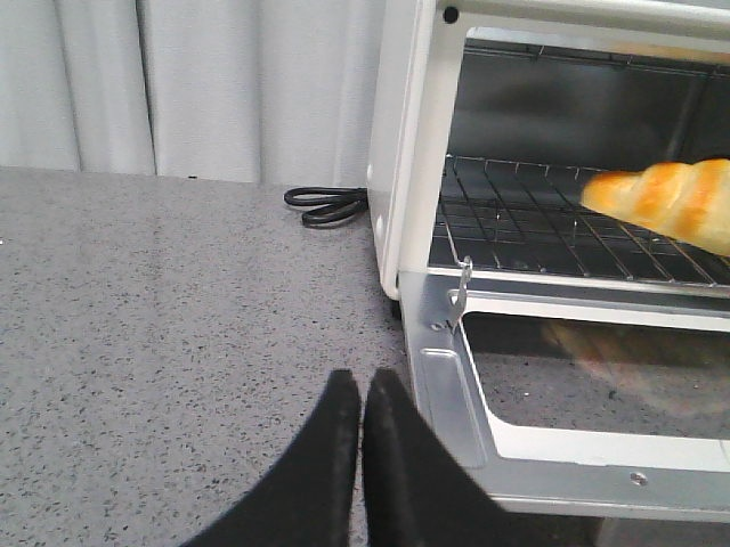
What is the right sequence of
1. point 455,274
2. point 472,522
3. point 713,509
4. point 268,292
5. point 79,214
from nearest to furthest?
point 472,522
point 713,509
point 455,274
point 268,292
point 79,214

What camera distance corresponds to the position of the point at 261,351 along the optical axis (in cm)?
32.9

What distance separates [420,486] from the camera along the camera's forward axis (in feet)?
0.24

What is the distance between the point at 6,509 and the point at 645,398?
1.029 ft

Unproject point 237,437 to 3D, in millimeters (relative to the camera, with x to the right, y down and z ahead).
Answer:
(-61, 88, 268)

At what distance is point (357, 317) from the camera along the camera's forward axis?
372mm

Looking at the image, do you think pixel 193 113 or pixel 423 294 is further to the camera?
pixel 193 113

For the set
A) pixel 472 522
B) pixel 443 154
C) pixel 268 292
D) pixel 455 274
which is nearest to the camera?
pixel 472 522

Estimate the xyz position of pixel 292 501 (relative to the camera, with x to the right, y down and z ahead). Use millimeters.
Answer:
(-9, 30, 68)

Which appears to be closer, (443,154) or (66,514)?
(66,514)

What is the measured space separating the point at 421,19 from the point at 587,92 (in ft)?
0.93

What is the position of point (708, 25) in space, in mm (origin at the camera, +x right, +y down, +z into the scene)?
(170, -111, 280)

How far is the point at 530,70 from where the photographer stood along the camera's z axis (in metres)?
0.49

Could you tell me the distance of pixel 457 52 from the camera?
292 millimetres

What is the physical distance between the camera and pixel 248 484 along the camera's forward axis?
24.3 cm

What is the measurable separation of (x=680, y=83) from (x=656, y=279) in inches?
8.83

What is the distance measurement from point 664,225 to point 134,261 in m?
0.36

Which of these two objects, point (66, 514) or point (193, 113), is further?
point (193, 113)

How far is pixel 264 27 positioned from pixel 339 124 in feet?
0.38

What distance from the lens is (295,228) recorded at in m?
0.50

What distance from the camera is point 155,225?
1.566 feet

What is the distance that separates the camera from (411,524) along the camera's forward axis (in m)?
0.06

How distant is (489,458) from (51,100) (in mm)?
530
